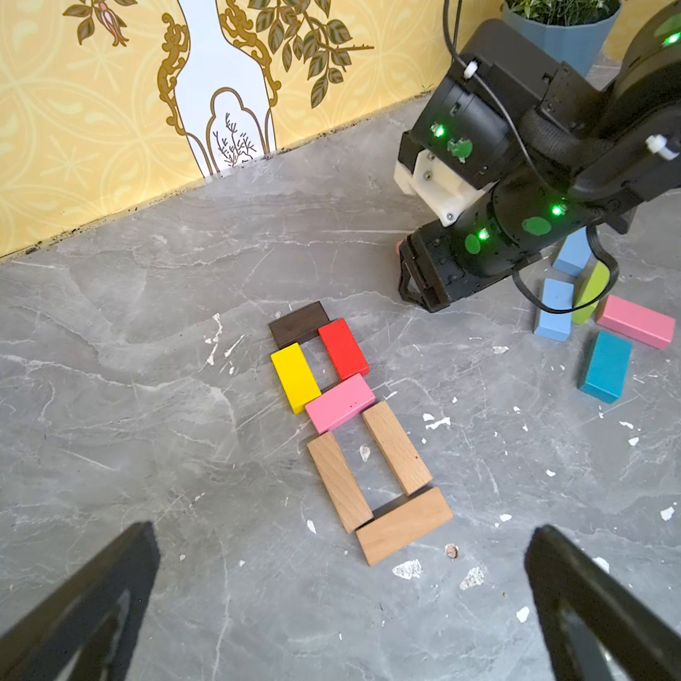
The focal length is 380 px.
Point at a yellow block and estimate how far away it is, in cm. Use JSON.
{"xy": [299, 384], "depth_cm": 36.1}
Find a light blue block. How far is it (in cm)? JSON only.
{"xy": [553, 324], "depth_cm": 37.0}
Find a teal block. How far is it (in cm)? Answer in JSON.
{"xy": [609, 356], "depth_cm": 35.0}
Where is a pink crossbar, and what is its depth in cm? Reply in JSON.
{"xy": [632, 320], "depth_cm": 36.7}
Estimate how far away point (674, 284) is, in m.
0.400
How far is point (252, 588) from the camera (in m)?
0.293
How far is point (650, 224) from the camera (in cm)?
44.2
